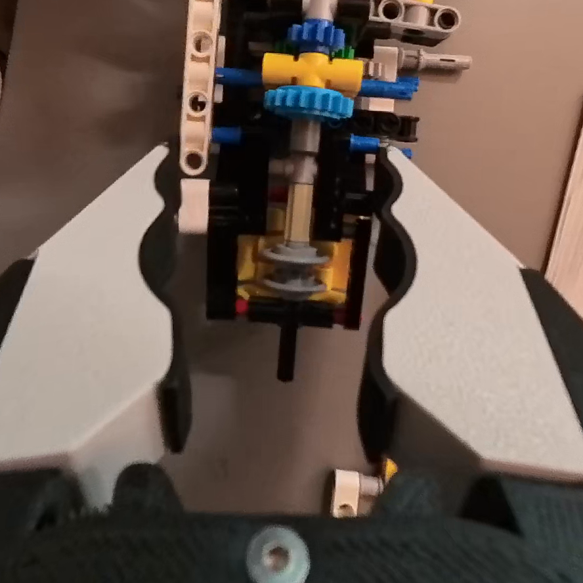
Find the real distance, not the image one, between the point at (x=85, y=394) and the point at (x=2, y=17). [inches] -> I get 7.1 inches.
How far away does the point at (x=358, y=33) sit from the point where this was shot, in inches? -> The depth is 5.1 inches.
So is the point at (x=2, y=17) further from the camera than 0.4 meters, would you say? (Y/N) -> N
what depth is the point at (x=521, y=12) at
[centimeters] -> Approximately 16.5 centimeters.
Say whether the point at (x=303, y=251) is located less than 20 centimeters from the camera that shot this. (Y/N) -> Y
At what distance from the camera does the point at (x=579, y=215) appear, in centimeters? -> It's roughly 17.9 centimeters from the lens.
